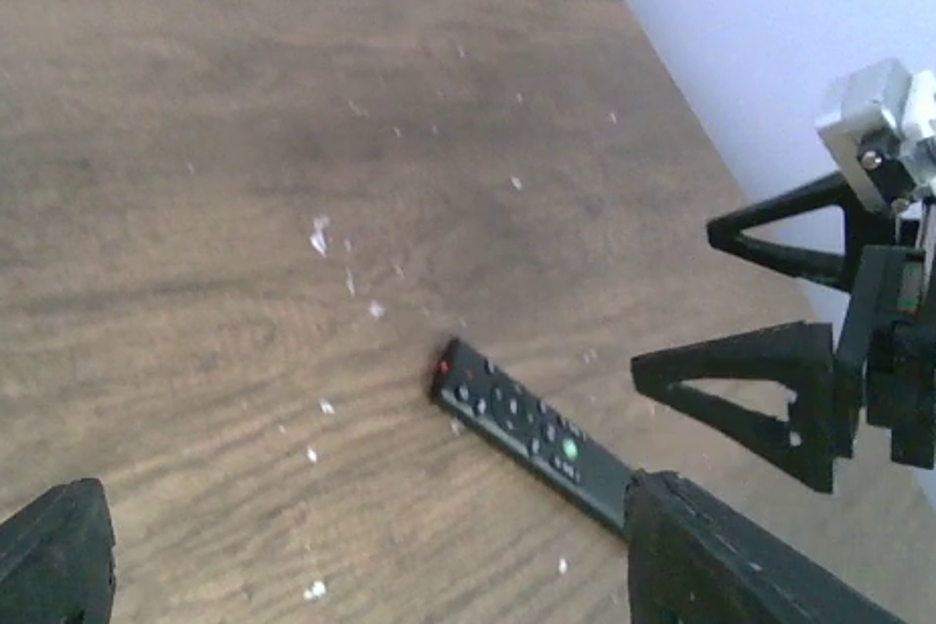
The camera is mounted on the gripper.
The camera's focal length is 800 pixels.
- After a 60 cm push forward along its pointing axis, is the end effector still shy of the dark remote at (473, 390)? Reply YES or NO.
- NO
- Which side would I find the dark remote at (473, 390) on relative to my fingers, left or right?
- right
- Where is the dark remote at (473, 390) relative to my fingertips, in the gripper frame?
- right by 5.3 cm, down by 16.0 cm, forward by 24.8 cm
